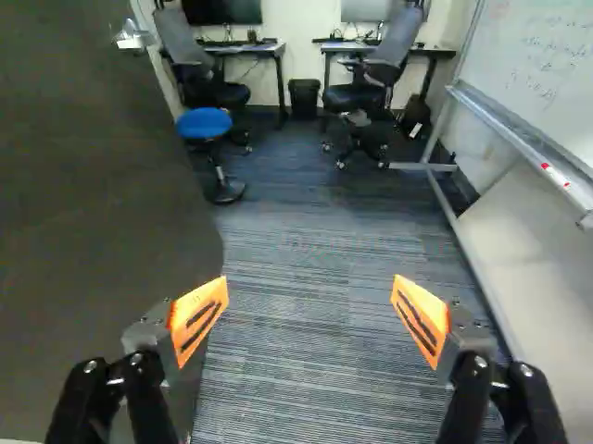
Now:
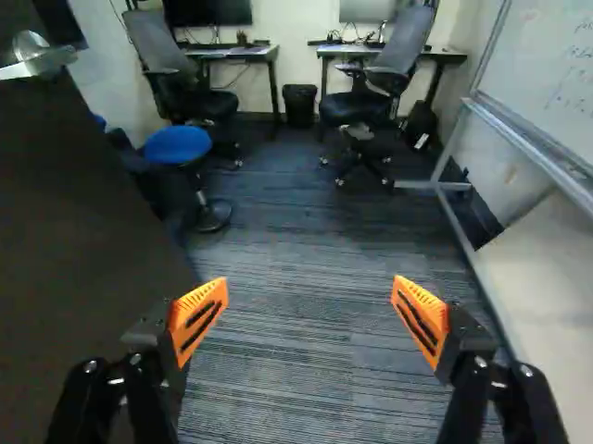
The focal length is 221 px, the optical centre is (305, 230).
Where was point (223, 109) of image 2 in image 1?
[238, 98]
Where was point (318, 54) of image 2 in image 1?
[322, 50]
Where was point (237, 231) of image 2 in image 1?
[250, 203]
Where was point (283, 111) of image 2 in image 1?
[288, 104]
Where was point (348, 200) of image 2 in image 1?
[348, 179]
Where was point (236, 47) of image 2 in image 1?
[247, 44]
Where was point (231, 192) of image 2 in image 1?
[243, 173]
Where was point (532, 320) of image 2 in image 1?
[500, 264]
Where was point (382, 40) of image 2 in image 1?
[379, 38]
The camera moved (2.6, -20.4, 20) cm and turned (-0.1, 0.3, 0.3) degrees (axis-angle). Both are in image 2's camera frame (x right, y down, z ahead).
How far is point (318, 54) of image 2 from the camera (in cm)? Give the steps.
Match in image 1: (322, 50)
Lens distortion: small
With the camera's turn undone = (322, 50) rotated by (0.1, -0.3, -0.3) degrees = (320, 49)
Shift in y = 49 - 54 = -5 px, too small to triangulate
Estimated depth: about 180.8 cm
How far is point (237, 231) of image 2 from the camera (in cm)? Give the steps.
Match in image 1: (250, 203)
Lens distortion: small
With the camera's turn undone = (250, 203) rotated by (0.1, -0.3, -0.3) degrees = (249, 203)
Shift in y = 203 - 231 = -28 px
Pixels from centre = 203 - 230 = -27 px
Depth = (focal length * move down - pixels from centre * move ahead) / shift = (221 * (-20.4) - (-27) * 20) / (-28) = (-4508.4 - (-540)) / (-28) = -3968.4 / (-28) = 141.7 cm
